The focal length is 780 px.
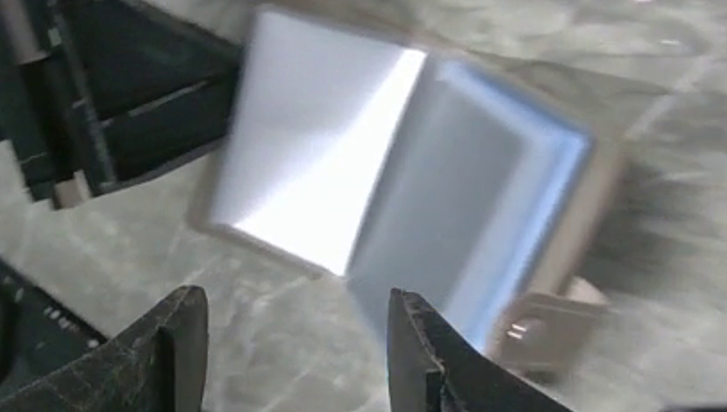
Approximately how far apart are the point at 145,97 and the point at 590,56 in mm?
146

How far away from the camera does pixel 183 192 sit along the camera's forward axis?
0.345 m

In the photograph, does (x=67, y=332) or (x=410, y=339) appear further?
(x=67, y=332)

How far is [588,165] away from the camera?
0.707 ft

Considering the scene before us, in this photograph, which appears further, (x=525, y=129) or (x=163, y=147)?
(x=163, y=147)

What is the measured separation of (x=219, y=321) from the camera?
0.342 m

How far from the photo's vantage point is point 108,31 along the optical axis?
0.809ft

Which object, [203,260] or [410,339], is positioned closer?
[410,339]

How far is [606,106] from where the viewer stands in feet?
0.805

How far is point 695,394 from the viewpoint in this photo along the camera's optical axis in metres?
0.240

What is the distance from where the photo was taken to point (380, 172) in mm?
281

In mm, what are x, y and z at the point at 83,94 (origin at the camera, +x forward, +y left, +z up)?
(239, 88, 35)

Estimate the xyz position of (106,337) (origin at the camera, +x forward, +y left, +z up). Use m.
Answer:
(0.386, 0.130, -0.066)

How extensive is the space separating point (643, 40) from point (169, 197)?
8.33 inches

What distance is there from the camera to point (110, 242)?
0.375 m

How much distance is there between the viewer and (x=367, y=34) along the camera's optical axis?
10.53 inches

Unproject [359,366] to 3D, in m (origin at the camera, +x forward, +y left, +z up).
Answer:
(0.305, 0.002, -0.063)

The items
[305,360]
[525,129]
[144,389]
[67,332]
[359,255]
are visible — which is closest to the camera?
[144,389]

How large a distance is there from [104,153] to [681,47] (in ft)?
0.594

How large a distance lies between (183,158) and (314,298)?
81 mm

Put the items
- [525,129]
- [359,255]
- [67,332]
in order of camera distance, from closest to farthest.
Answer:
1. [525,129]
2. [359,255]
3. [67,332]

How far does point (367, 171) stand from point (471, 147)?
48 millimetres

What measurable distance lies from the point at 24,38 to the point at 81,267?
0.629 ft
